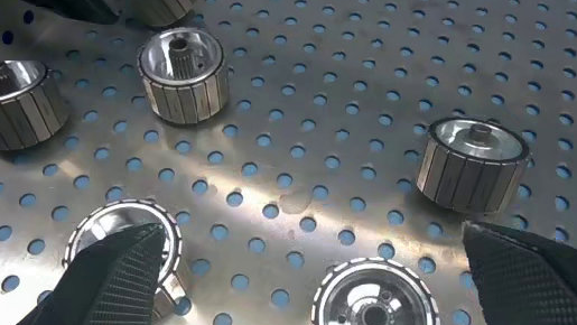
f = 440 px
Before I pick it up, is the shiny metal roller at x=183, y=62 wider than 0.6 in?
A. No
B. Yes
B

